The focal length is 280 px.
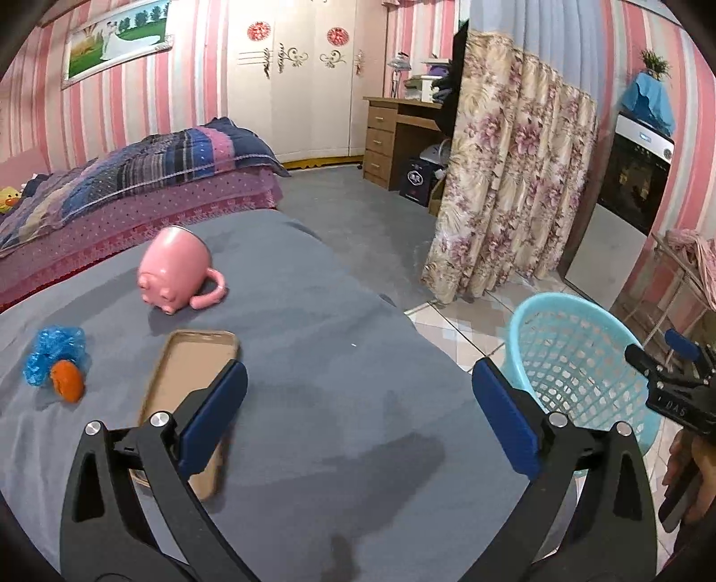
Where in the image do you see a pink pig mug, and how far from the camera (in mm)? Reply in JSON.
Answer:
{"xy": [175, 273], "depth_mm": 233}

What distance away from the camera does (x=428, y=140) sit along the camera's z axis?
1.872 meters

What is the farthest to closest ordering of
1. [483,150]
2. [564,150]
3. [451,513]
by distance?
[564,150] → [483,150] → [451,513]

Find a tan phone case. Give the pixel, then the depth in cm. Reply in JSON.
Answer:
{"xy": [188, 367], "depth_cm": 19.8}

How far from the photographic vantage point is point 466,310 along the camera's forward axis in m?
1.032

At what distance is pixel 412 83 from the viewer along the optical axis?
1.844m

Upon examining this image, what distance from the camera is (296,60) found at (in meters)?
1.813

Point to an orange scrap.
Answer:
(67, 381)

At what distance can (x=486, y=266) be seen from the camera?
3.072ft

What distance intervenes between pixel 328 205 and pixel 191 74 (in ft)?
7.070

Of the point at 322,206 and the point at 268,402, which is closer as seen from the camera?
the point at 268,402

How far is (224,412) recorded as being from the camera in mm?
84

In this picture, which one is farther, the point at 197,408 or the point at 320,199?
the point at 320,199

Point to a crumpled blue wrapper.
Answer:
(56, 352)

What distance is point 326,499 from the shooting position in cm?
13.6

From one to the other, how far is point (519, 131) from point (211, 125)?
91.38 inches

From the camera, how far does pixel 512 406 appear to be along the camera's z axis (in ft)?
0.240

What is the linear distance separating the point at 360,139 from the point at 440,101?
1418 millimetres

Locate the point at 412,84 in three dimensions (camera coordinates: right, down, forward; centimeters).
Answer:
(46.3, -168.4, 184.6)

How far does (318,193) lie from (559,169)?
159.7 centimetres

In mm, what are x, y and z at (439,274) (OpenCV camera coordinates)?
(283, -38, 933)
